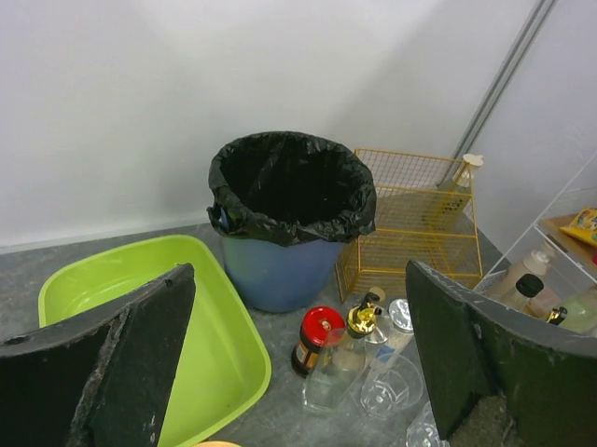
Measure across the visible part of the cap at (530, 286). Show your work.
Real size ≈ 3.1 cm
Opposite edges: (521, 277), (537, 293)
Size in pixels = √((537 − 521)² + (293 − 277)²) = 23 px
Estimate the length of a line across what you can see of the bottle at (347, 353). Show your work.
Real size ≈ 5.9 cm
Opposite edges: (325, 343), (366, 363)
Size in pixels = √((366 − 325)² + (363 − 343)²) = 46 px
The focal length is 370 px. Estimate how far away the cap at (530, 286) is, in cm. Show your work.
Depth = focal length × real size ÷ size in pixels = 370 × 3.1 ÷ 23 = 49.9 cm
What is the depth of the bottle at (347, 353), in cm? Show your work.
Depth = focal length × real size ÷ size in pixels = 370 × 5.9 ÷ 46 = 47.5 cm
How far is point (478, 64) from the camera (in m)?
0.877
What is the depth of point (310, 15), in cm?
64.6
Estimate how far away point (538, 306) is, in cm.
79.0
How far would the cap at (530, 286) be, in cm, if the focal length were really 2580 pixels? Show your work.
Depth = focal length × real size ÷ size in pixels = 2580 × 3.1 ÷ 23 = 347.7 cm
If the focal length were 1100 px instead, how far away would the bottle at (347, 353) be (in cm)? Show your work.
Depth = focal length × real size ÷ size in pixels = 1100 × 5.9 ÷ 46 = 141.1 cm
